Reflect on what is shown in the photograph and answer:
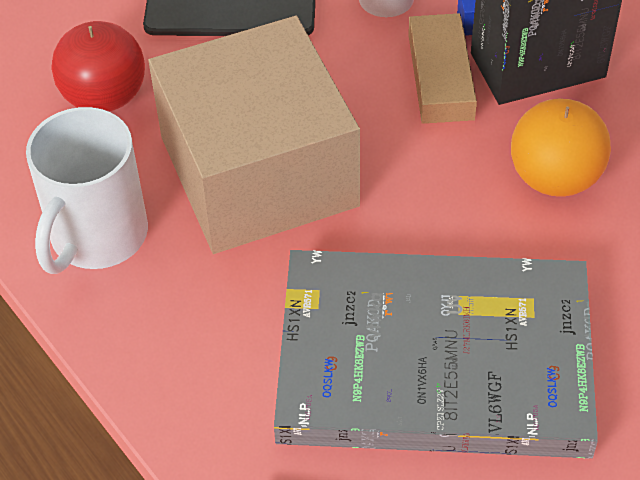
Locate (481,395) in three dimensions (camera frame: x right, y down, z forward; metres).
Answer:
(0.110, 0.106, 0.949)

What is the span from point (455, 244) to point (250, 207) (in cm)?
15.9

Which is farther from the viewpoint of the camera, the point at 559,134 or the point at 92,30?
the point at 92,30

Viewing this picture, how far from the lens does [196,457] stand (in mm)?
953

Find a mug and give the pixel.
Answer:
[92,209]

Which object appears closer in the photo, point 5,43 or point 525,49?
point 525,49

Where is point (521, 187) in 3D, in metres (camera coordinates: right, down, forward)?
(0.157, -0.041, 1.090)

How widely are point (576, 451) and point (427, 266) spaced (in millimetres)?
172

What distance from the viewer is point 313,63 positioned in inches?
41.26

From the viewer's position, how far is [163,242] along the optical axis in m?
1.06

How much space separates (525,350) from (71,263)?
345 mm

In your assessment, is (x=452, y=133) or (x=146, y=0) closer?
(x=452, y=133)

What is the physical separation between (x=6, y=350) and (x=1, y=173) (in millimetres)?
883

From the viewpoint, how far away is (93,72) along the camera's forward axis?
3.590ft

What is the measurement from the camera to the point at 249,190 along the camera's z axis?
1.01 m

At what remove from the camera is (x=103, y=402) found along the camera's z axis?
981mm

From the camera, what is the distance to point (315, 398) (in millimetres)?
951

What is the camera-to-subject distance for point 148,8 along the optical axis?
3.960 ft
